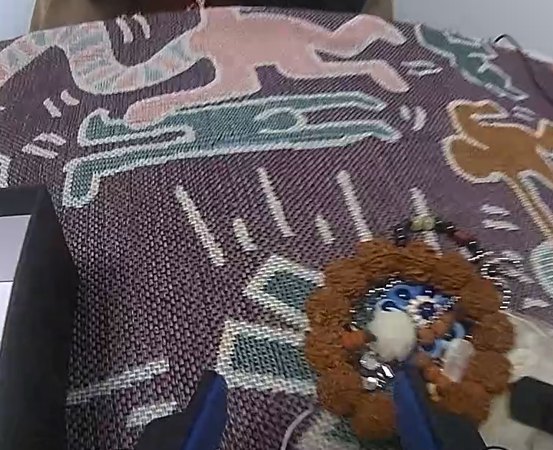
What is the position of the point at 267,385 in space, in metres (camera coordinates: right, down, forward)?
(-0.004, 0.065, 0.171)

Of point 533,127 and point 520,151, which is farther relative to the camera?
point 533,127

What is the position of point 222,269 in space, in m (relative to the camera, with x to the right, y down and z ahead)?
(-0.026, 0.021, 0.210)

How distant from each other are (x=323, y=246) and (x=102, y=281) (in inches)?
4.41

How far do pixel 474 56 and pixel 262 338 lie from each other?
0.409 metres

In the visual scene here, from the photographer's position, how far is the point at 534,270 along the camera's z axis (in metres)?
0.229

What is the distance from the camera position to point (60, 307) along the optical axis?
164 mm

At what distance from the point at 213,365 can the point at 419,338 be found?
85mm

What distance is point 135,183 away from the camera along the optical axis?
24.4 centimetres

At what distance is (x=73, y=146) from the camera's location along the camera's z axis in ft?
0.864

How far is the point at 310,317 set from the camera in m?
0.175

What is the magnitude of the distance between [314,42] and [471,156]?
187 mm

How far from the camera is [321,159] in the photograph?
275 millimetres

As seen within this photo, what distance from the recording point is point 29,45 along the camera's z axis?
33.2 centimetres

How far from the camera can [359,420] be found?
0.480 ft

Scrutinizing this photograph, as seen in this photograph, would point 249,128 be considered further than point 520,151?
No

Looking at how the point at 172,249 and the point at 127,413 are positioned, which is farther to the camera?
the point at 172,249
